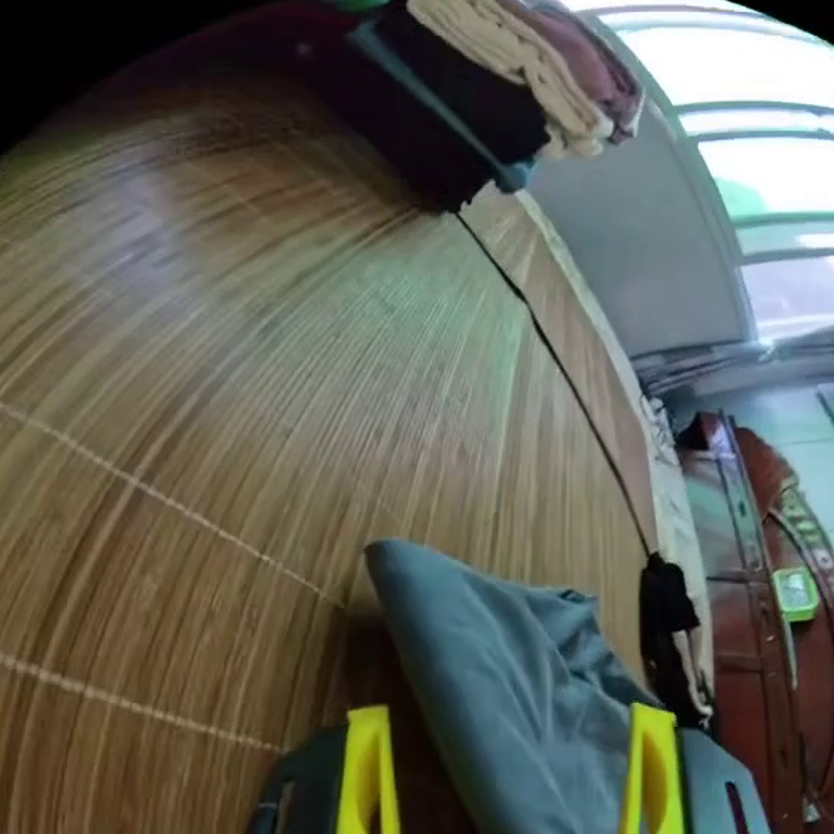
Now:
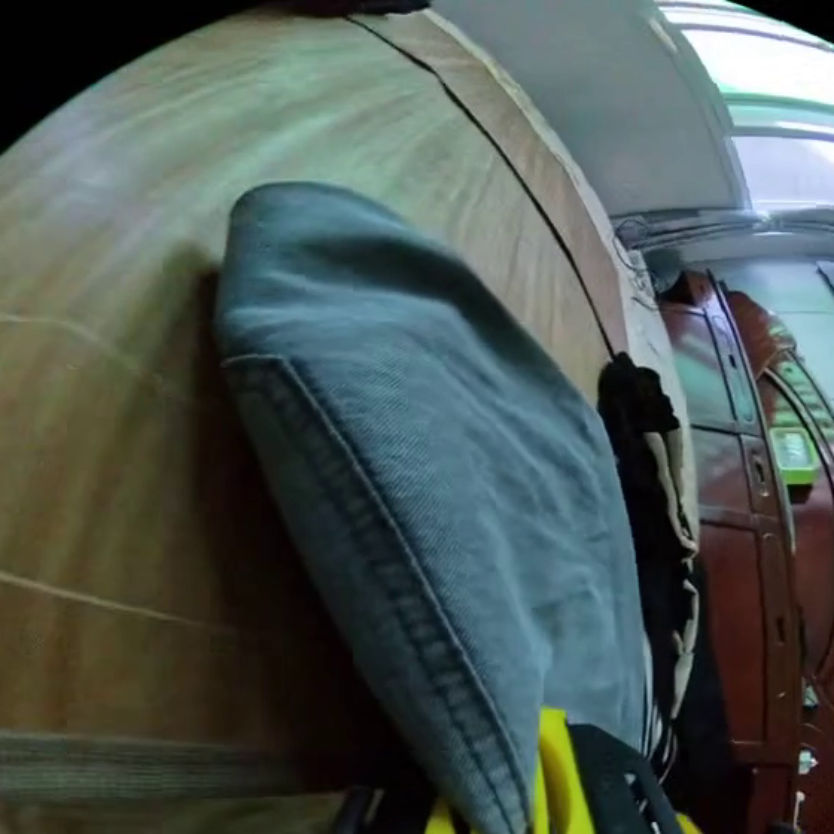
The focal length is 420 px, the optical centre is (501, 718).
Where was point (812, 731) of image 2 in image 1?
out of view
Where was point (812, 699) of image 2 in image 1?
[813, 814]
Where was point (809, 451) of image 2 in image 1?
[810, 590]
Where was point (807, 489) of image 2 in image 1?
[808, 624]
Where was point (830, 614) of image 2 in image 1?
[829, 739]
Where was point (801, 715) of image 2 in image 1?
[804, 830]
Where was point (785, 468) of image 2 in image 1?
[788, 608]
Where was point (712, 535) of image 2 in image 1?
[724, 681]
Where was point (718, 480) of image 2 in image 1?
[729, 626]
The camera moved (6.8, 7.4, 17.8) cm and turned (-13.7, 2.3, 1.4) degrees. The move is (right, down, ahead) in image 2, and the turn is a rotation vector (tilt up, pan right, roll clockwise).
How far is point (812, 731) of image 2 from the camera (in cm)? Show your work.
Same point in image 1: out of view, so can't triangulate
Depth by eye: about 105.6 cm
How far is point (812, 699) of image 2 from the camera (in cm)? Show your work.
Same point in image 1: (813, 814)
Lens distortion: too large to triangulate
Depth by eye: about 106.1 cm
